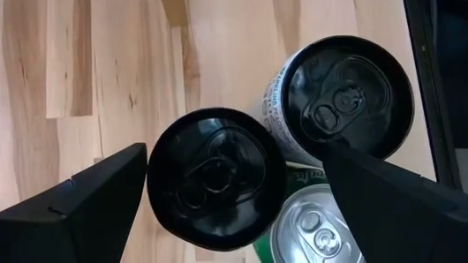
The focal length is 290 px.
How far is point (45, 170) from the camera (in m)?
0.263
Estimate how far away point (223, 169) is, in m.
0.114
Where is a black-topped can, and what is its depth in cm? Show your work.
Position in the image: (216, 175)
Endpoints: (195, 244), (239, 112)
Span in the image = √((239 − 195)² + (244 − 112)²) = 139 px
Real span ≈ 5.5 cm
Depth = focal length × real span / span in the image = 290 × 5.5 / 139 = 11.5 cm
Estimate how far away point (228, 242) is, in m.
0.109
